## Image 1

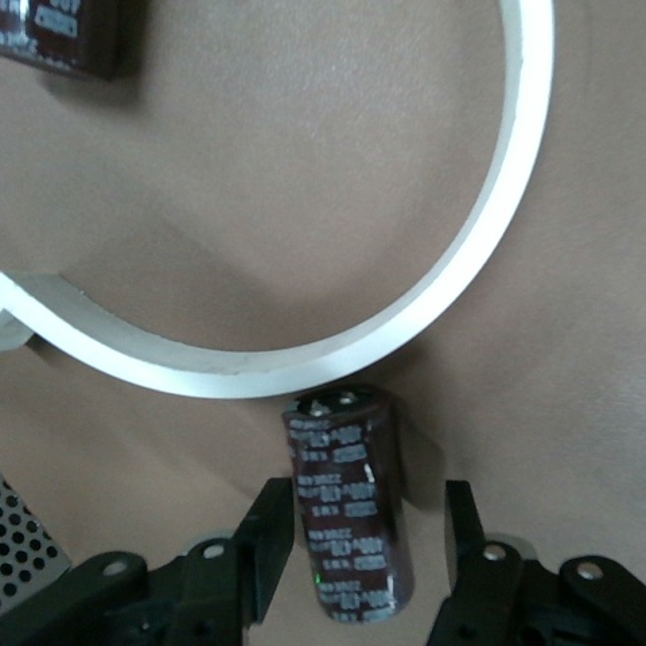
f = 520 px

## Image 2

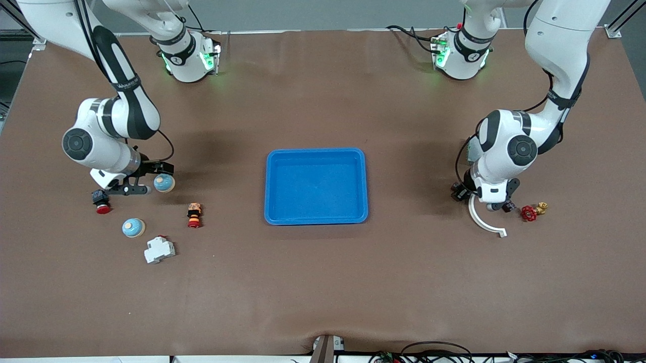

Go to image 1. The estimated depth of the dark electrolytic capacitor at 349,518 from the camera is 14 centimetres.
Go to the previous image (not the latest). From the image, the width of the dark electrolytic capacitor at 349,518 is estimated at 3 centimetres.
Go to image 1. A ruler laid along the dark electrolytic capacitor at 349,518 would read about 7 centimetres.
